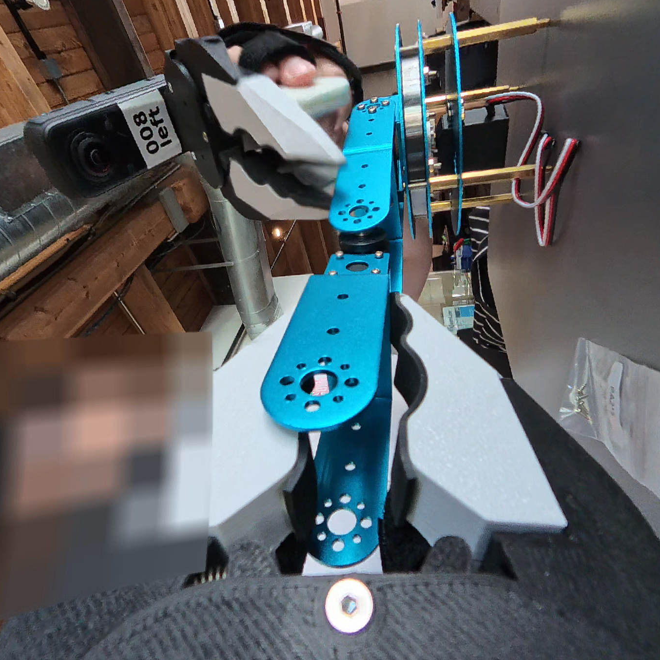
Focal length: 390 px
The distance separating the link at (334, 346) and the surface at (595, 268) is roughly 12.0 cm.
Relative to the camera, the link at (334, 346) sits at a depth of 9.7 cm.
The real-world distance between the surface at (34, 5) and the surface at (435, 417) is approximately 343.7 cm.
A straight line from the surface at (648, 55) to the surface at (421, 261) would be 34.1 cm long.
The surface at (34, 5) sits 240.1 cm from the camera.
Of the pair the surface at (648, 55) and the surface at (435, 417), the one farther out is the surface at (648, 55).
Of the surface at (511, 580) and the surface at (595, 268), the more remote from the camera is the surface at (595, 268).
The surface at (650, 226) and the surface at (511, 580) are 11.0 cm apart.
